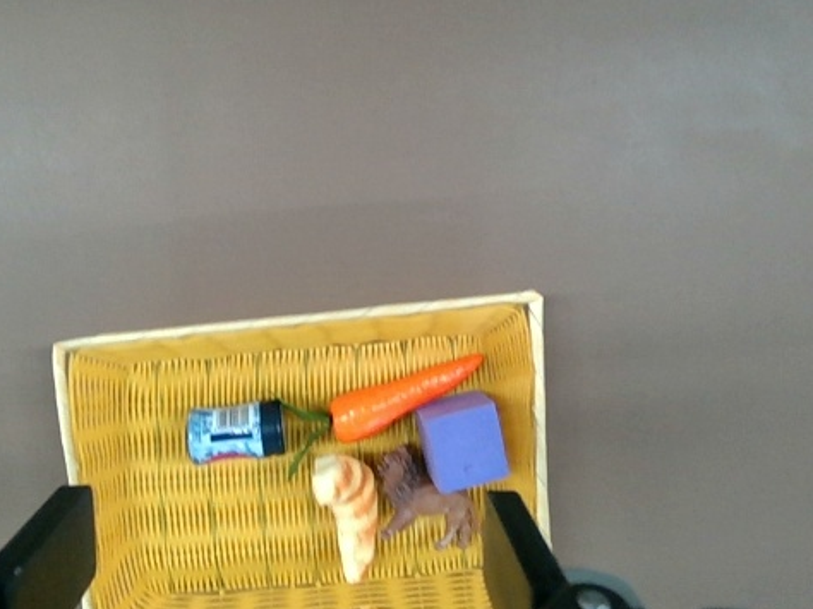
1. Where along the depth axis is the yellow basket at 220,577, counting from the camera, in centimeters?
59.5 centimeters or so.
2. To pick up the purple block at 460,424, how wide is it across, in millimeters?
Just about 62 millimeters.
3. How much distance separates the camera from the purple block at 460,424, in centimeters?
It's 53.1 centimeters away.
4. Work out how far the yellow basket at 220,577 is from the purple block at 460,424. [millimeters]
Close to 263 millimeters.
